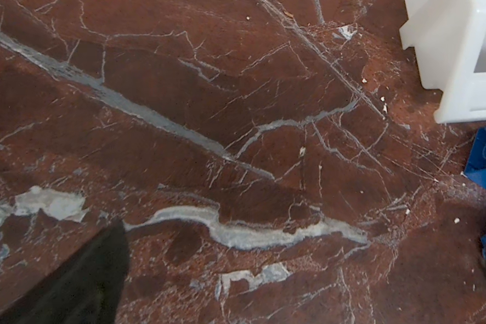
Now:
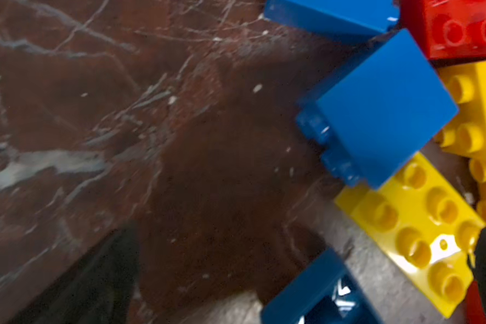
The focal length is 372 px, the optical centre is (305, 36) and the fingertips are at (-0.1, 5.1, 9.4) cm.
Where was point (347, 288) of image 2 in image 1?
out of view
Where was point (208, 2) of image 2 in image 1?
[432, 155]
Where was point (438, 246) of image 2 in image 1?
out of view
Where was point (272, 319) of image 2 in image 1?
out of view
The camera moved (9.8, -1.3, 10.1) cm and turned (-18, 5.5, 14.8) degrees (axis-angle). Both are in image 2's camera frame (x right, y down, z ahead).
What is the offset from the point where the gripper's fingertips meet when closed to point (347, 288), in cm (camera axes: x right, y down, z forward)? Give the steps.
Match in image 1: out of view, so can't triangulate
Depth: about 11.9 cm
Right of the camera: about 1.4 cm
Down from the camera: about 7.5 cm
From the fingertips = (right, down, depth) - fingertips = (1.4, 7.5, 11.9) - (-0.1, 5.1, 9.4) = (1.5, 2.4, 2.5) cm
Between the fingers? no
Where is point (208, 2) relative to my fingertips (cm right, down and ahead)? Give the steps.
Match in image 1: (432, 155)
Lens distortion: small
With the camera's turn undone = (432, 155) rotated by (18, -5.5, -14.8) degrees = (399, 5)
Shift in x = 399 - 208 = 191 px
Pixels from centre = 399 - 305 = 94 px
Depth = (focal length * move right - pixels from centre * move ahead) / shift = (372 * 9.8 - 94 * 10.1) / 191 = (3645.6 - 949.4) / 191 = 2696.2 / 191 = 14.1 cm
Right of the camera = (x - centre x) * depth / focal length = (208 - 305) * 14.1 / 372 = -3.7 cm
Down from the camera = (y - centre y) * depth / focal length = (2 - 36) * 14.1 / 372 = -1.3 cm
From the fingertips = (right, down, depth) - fingertips = (-3.7, -1.3, 14.1) - (-0.1, 5.1, 9.4) = (-3.6, -6.4, 4.7) cm
Between the fingers? no
